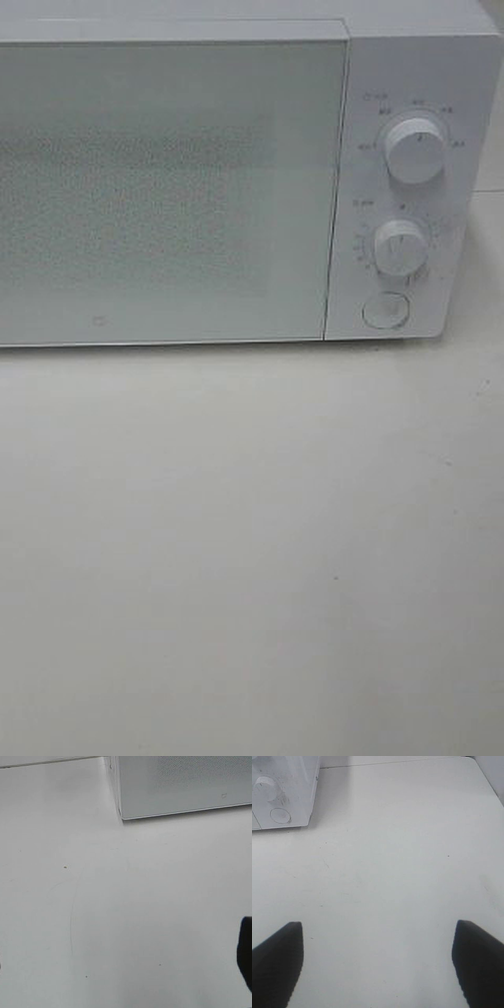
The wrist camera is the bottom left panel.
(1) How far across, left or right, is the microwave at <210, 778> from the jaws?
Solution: 15.0 centimetres to the right
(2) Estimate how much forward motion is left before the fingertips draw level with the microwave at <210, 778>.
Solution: approx. 39.3 centimetres
